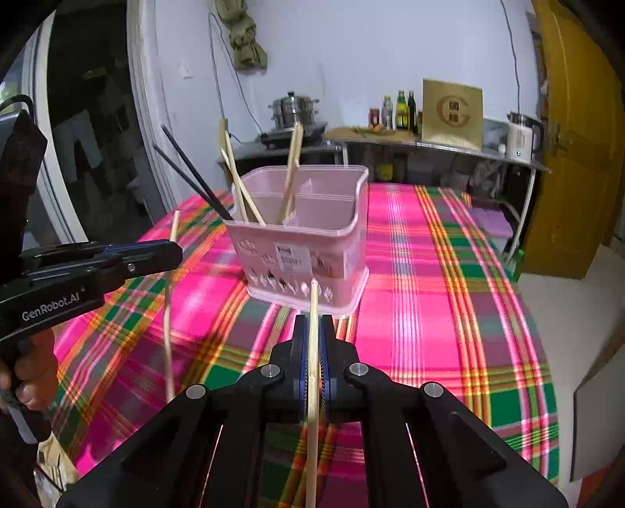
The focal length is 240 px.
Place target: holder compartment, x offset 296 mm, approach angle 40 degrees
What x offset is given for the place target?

296 mm

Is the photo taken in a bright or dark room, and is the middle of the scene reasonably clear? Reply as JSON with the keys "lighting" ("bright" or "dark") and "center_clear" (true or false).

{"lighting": "bright", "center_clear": true}

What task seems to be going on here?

Sorting chopsticks into a holder

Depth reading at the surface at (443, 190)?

51.6 cm.

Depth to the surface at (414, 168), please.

127.1 cm.

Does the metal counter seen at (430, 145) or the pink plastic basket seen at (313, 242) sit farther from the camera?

The metal counter.

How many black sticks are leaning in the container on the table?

There are two black sticks.

